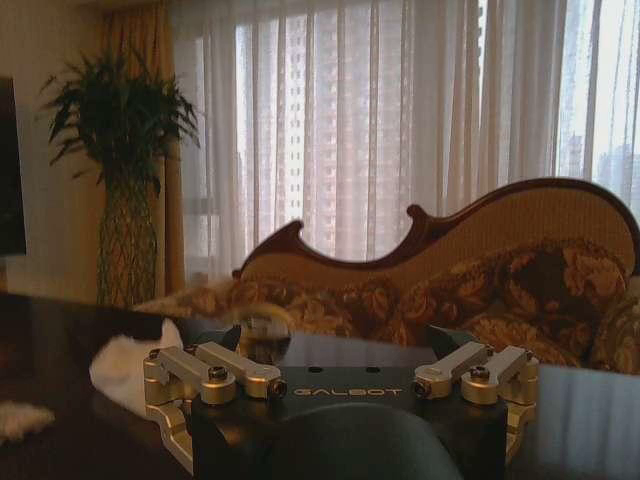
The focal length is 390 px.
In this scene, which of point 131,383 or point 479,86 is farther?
point 479,86

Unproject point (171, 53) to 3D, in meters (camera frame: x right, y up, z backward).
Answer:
(-0.972, 1.272, -2.594)

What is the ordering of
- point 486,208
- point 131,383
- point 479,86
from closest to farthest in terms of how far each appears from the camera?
point 131,383
point 486,208
point 479,86

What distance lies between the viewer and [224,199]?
103.76 inches

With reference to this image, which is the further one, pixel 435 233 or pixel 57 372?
pixel 435 233

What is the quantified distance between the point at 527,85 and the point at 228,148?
5.830ft

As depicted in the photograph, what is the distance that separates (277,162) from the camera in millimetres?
2465

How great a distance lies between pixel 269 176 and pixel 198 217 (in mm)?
632

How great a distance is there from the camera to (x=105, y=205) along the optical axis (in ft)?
6.483

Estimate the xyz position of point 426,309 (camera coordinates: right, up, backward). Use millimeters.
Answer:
(381, -230, -1356)

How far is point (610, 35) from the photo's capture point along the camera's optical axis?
71.77 inches

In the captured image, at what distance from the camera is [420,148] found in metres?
2.164

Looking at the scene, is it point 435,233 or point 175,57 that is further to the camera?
point 175,57

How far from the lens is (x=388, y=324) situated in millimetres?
1462

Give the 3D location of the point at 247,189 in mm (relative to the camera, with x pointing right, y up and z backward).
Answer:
(-452, 352, -2559)

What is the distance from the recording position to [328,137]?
2.336 meters

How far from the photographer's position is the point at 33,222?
232.4 centimetres

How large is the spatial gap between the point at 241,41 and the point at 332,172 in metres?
1.052

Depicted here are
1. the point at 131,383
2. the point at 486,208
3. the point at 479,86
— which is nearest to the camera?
the point at 131,383

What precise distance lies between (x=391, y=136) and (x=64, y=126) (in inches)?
67.20

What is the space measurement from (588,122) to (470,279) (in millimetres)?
1192

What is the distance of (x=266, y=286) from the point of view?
163.7 cm

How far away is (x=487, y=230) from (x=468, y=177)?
2.259ft
